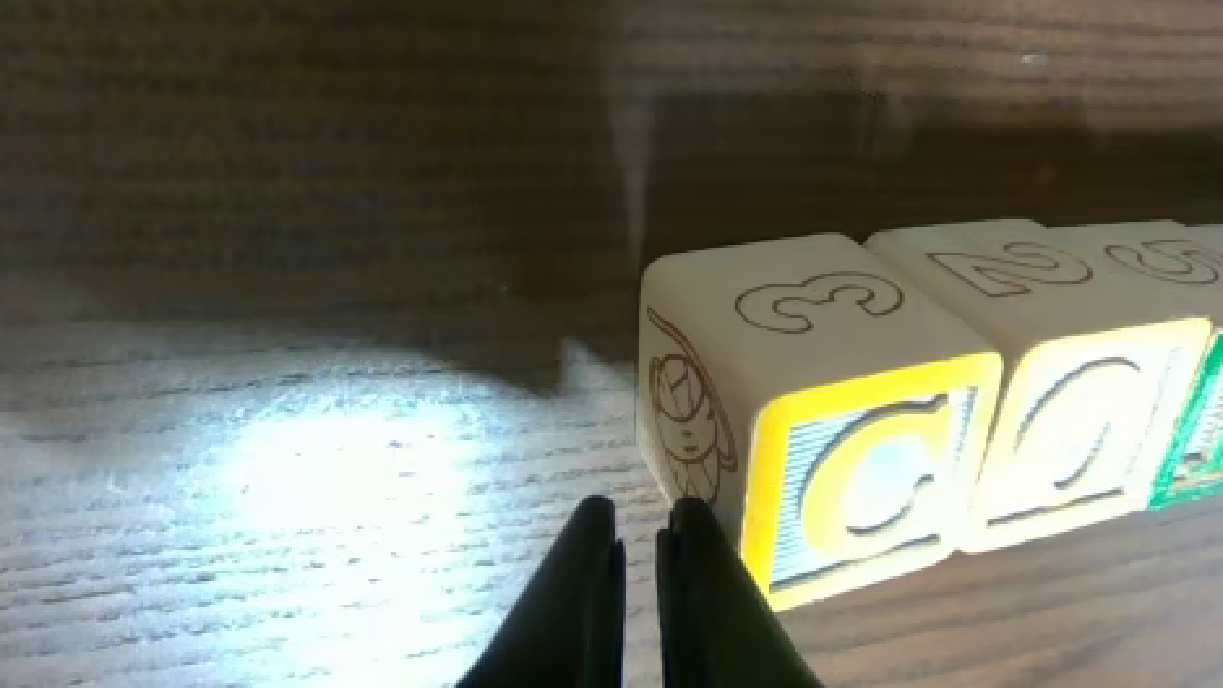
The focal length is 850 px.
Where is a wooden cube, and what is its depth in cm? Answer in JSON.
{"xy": [817, 376], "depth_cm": 8.0}
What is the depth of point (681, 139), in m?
0.098
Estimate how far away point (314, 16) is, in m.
0.079
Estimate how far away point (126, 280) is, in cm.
8.3
